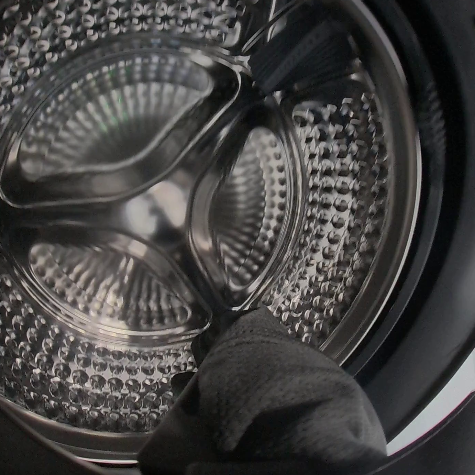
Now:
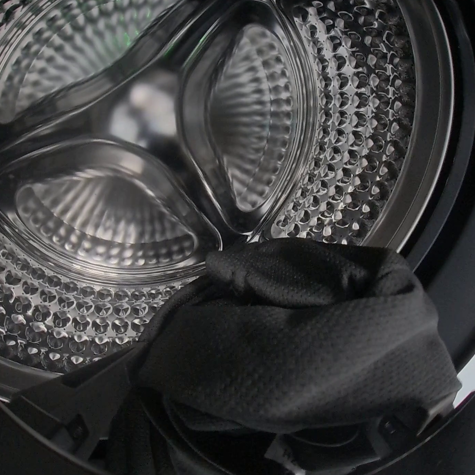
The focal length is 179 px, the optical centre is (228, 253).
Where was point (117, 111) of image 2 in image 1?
[133, 206]
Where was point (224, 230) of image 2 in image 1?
[215, 305]
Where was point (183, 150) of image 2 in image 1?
[188, 243]
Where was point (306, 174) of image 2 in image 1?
[290, 260]
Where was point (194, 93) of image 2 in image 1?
[203, 195]
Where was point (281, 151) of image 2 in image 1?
[271, 236]
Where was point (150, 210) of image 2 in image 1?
[152, 287]
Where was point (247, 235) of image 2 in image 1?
[235, 311]
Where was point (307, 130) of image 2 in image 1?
[295, 220]
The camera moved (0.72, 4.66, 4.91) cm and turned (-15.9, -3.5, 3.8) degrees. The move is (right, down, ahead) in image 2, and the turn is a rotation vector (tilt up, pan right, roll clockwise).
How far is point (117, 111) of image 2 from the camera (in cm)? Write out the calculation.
Same point in image 1: (133, 206)
Lens distortion: too large to triangulate
Depth ≈ 14.5 cm
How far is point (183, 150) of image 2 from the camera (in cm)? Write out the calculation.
Same point in image 1: (188, 243)
Lens distortion: too large to triangulate
Depth ≈ 20.2 cm
